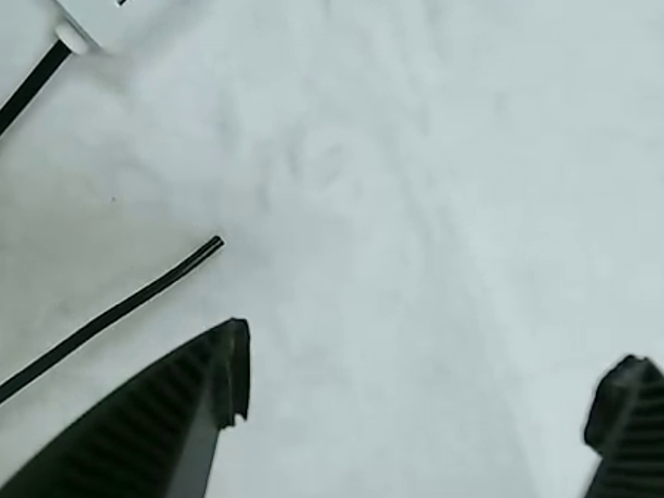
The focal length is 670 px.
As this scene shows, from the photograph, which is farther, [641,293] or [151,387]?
[641,293]

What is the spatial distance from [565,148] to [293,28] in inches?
3.63

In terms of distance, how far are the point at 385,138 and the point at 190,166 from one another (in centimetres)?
6.5

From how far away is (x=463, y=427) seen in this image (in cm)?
23.2

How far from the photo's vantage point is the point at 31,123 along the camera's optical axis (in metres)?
0.220

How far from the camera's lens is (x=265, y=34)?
0.698 feet

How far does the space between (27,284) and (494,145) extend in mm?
166

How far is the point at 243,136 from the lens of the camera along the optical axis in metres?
0.219

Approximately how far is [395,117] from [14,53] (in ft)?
0.415

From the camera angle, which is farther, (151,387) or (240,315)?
(240,315)

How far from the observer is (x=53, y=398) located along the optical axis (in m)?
0.238

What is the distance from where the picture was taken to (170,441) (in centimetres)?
9.3

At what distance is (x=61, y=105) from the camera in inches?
8.60

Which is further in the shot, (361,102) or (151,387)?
(361,102)

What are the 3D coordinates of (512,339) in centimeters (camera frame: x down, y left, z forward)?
(2.9, -5.8, 22.6)

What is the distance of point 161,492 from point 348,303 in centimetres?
14.6

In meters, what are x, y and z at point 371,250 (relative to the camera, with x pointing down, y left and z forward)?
(0.000, -0.013, 0.224)

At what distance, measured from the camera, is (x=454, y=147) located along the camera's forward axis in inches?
8.53

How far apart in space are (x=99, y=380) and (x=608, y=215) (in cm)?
17.9

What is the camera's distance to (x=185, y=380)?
110 mm

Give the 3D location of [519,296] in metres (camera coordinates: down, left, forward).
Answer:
(0.015, -0.060, 0.224)
